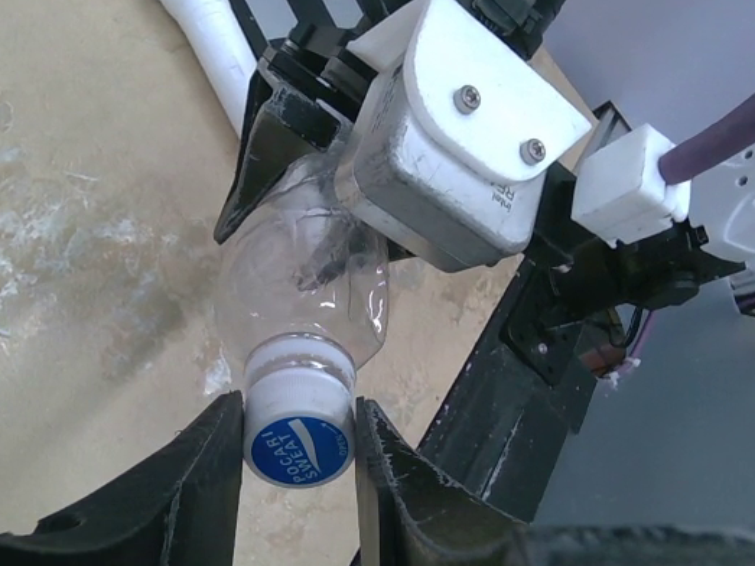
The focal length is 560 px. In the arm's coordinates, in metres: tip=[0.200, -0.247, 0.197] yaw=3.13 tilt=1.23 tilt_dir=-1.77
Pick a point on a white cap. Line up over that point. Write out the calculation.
White cap: pixel (298, 405)
Spot straight below the gripper: (297, 405)
Gap right in the image ≈ -0.004 m
Gap up in the image ≈ -0.002 m
Image right, in the arm's axes = (cos(yaw), sin(yaw)) = (cos(3.13), sin(3.13)) = (-1.000, 0.012)
Image up, in the arm's axes = (-sin(yaw), cos(yaw)) = (-0.012, -1.000)
Move = gap right × image right + gap up × image up = -0.004 × (-1.000, 0.012) + (-0.002) × (-0.012, -1.000) = (0.004, 0.002) m
Goal = tip + move = (0.200, -0.247) + (0.004, 0.002) = (0.204, -0.245) m
Length of the move = √(0.004² + 0.002²) = 0.004 m
Lined up to begin with (within 0.02 m)? 0.004 < 0.02, so yes
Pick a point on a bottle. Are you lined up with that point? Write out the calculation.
Bottle: pixel (300, 299)
Spot straight below the gripper: (297, 405)
Gap right in the image ≈ 0.005 m
Gap up in the image ≈ 0.033 m
Image right, in the arm's axes = (cos(yaw), sin(yaw)) = (cos(3.13), sin(3.13)) = (-1.000, 0.012)
Image up, in the arm's axes = (-sin(yaw), cos(yaw)) = (-0.012, -1.000)
Move = gap right × image right + gap up × image up = 0.005 × (-1.000, 0.012) + 0.033 × (-0.012, -1.000) = (-0.005, -0.033) m
Goal = tip + move = (0.200, -0.247) + (-0.005, -0.033) = (0.195, -0.280) m
Length of the move = √((-0.005)² + (-0.033)²) = 0.033 m
Lined up (within 0.02 m)? 0.033 ≥ 0.02, so no
